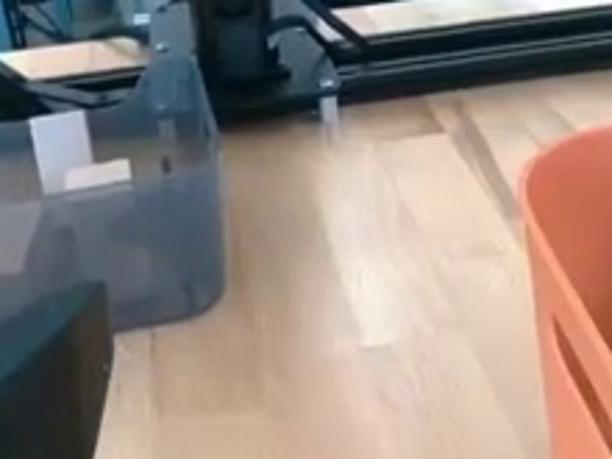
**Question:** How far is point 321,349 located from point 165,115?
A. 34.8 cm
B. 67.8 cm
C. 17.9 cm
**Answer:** C. 17.9 cm

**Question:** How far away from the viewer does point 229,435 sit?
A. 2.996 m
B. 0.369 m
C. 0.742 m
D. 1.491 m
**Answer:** B. 0.369 m

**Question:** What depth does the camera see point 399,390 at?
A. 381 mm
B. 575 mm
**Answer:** A. 381 mm

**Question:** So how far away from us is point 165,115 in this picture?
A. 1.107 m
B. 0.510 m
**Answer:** B. 0.510 m

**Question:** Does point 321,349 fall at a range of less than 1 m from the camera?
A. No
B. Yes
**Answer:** B. Yes

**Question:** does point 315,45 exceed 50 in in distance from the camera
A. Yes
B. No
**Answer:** B. No

